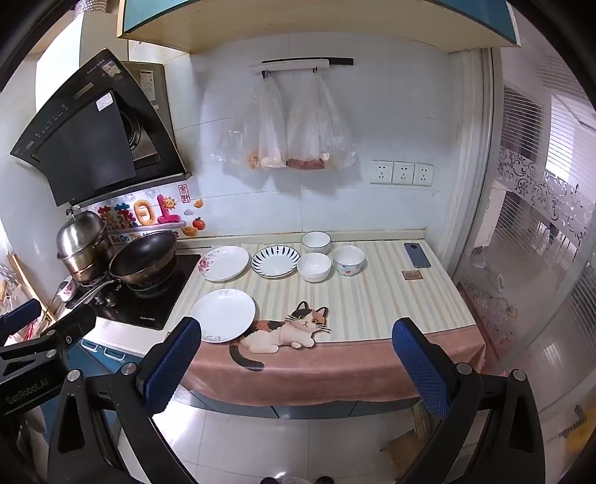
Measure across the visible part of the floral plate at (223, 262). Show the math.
Physical span ≈ 20.5 cm
Edge pixels: (198, 271), (249, 256)
Apparent span = √((249 - 198)² + (271 - 256)²) = 53 px
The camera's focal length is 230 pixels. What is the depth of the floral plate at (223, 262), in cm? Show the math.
Depth = focal length · physical span / apparent span = 230 · 20.5 / 53 = 89.0 cm
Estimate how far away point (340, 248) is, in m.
0.81
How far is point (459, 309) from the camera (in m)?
0.58
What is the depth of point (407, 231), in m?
0.89
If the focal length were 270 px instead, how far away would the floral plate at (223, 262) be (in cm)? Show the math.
Depth = focal length · physical span / apparent span = 270 · 20.5 / 53 = 104.4 cm
